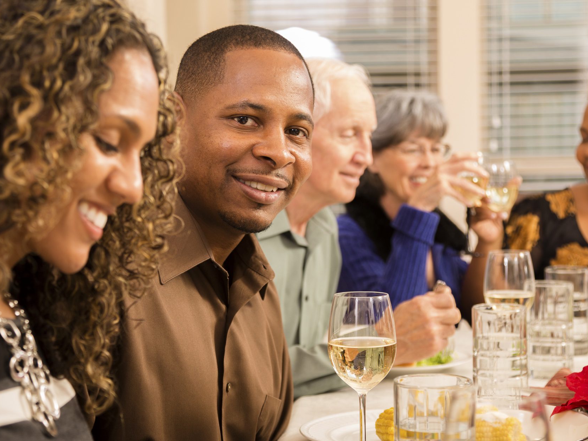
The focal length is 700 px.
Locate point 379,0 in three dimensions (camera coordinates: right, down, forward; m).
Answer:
(0.46, -1.20, 3.81)

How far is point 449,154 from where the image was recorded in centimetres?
380

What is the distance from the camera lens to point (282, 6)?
151 inches

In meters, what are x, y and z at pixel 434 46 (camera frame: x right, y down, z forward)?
(0.76, -0.95, 3.80)

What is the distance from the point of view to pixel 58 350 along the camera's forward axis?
2.89 ft

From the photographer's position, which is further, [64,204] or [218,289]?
[218,289]

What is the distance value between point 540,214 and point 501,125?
1.16 meters

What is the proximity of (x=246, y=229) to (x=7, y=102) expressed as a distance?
2.26 feet

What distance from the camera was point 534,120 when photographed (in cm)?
384

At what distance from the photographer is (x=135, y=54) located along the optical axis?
773 millimetres

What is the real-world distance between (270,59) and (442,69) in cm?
261

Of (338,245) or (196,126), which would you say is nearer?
(196,126)

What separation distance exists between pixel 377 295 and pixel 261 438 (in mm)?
407

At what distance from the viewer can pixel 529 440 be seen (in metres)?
0.70

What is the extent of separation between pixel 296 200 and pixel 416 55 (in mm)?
2018

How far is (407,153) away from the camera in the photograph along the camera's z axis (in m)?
2.77

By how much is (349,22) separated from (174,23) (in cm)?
94

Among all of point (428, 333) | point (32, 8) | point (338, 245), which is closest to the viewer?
point (32, 8)

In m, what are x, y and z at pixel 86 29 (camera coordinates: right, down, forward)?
(-0.21, -0.20, 0.72)

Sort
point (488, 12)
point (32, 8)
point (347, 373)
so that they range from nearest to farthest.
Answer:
point (32, 8), point (347, 373), point (488, 12)

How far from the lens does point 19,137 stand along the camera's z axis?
667 mm

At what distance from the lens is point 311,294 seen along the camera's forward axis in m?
1.99

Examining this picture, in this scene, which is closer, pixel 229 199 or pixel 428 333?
pixel 229 199
